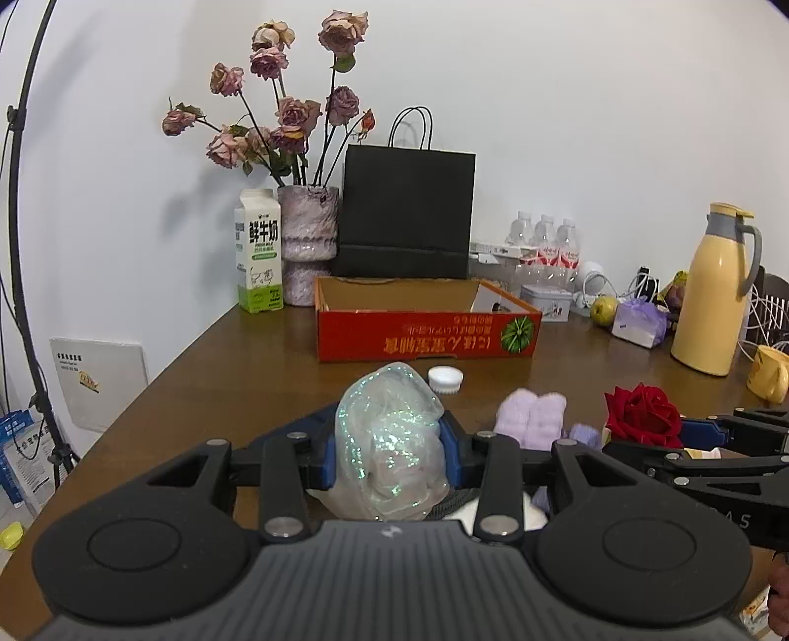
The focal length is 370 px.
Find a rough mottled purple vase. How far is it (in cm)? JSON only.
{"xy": [308, 208], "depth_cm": 65.2}
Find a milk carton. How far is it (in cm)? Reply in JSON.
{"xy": [259, 254], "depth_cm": 64.0}
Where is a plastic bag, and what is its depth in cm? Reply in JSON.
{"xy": [390, 450], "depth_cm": 12.0}
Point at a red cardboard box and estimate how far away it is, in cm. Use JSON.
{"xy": [387, 319], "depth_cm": 47.0}
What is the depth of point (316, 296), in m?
0.518
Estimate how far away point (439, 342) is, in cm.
49.8
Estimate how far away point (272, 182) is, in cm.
74.3
